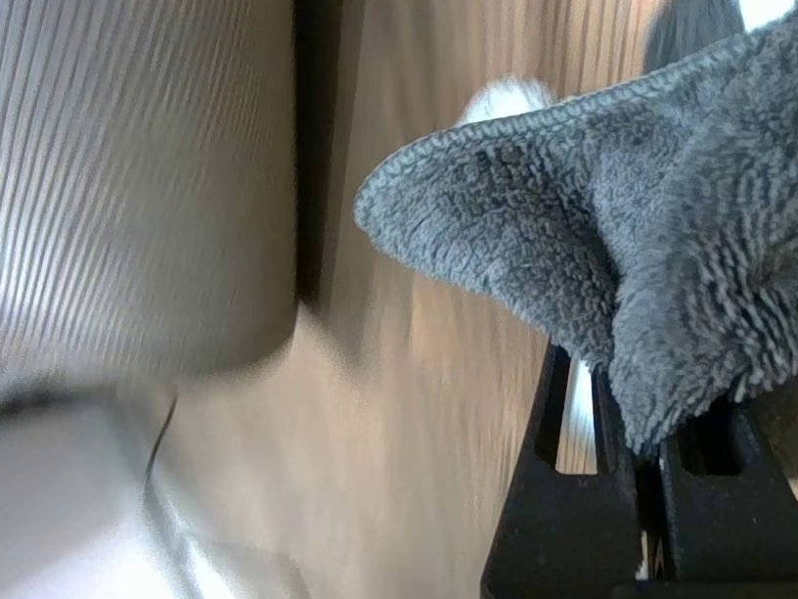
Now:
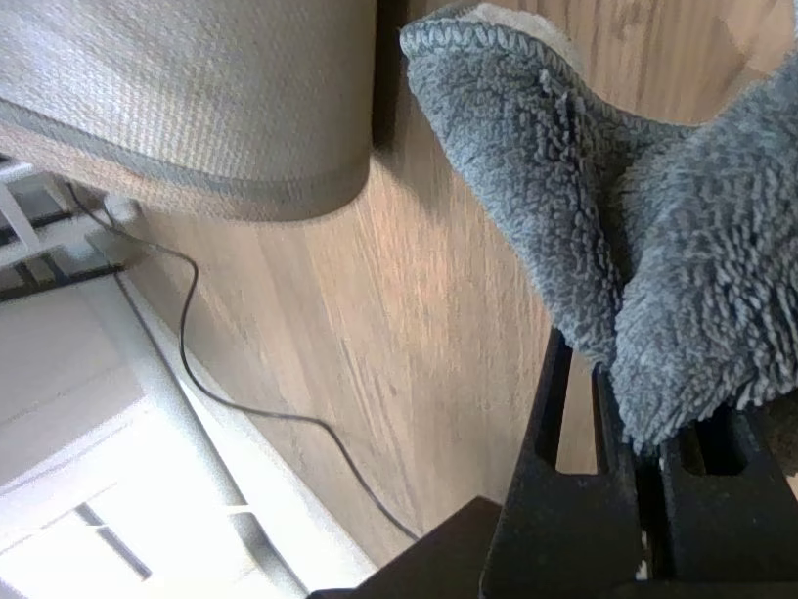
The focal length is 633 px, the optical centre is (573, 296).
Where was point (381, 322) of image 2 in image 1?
[333, 472]
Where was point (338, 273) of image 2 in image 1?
[293, 421]
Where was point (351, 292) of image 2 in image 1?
[305, 440]
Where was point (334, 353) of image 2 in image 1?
[295, 497]
